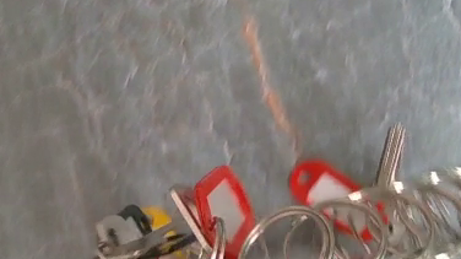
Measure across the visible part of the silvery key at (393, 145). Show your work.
True size ≈ 3.0 cm
Opposite edges: (383, 187), (399, 123)
Apparent size = √((399 - 383)² + (187 - 123)²) = 66 px
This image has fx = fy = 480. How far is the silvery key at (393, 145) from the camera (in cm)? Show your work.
Distance = focal length · true size / apparent size = 480 · 3.0 / 66 = 21.8 cm
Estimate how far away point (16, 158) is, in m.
0.257
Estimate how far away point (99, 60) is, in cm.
23.7
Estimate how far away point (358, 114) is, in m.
0.218
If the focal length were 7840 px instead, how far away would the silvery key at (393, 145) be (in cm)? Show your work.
Distance = focal length · true size / apparent size = 7840 · 3.0 / 66 = 356.4 cm
